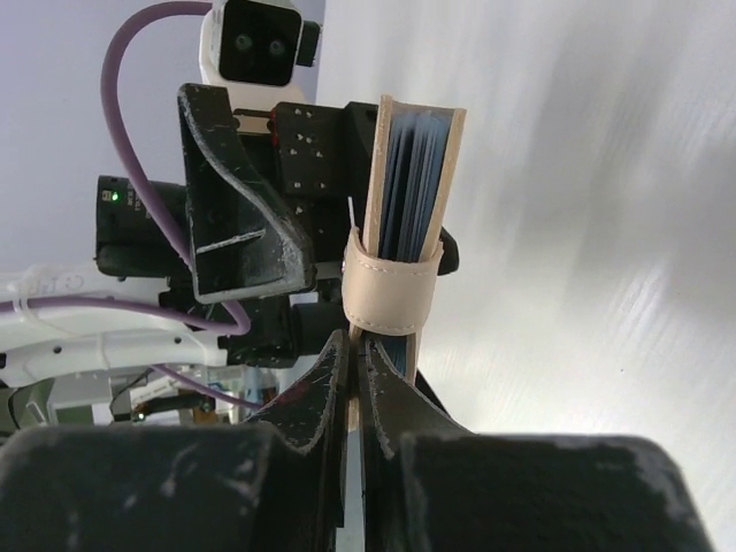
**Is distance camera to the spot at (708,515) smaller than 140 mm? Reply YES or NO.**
NO.

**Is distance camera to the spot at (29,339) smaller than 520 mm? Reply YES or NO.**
YES.

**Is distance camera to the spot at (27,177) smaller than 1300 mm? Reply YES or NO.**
YES.

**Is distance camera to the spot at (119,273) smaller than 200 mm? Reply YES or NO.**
NO.

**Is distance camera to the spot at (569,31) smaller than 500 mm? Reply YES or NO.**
YES.

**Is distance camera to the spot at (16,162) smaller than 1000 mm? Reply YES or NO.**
YES.

